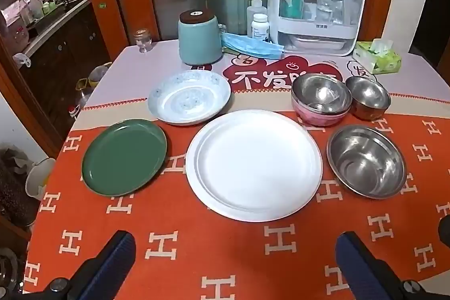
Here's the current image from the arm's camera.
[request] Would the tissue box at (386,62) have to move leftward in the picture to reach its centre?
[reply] Yes
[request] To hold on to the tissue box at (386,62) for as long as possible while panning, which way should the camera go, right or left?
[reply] Right
